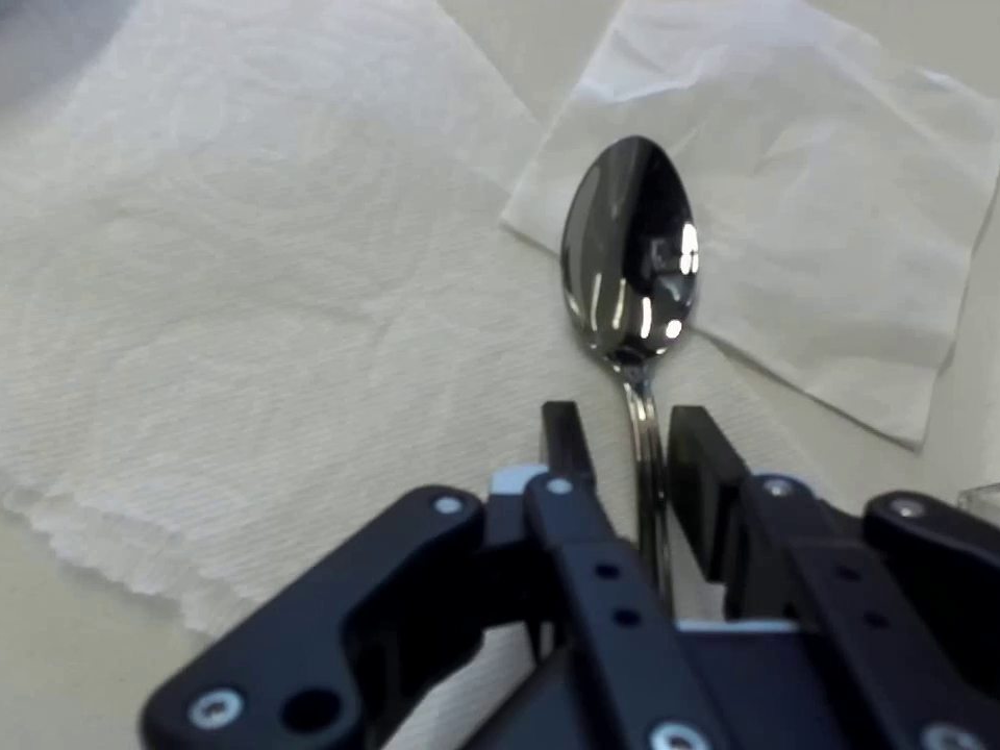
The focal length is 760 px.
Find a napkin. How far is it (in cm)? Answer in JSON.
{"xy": [834, 147], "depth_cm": 22.1}
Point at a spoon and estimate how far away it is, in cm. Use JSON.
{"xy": [630, 235], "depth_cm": 18.6}
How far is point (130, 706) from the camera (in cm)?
14.7
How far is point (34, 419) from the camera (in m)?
0.16
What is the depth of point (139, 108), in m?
0.18
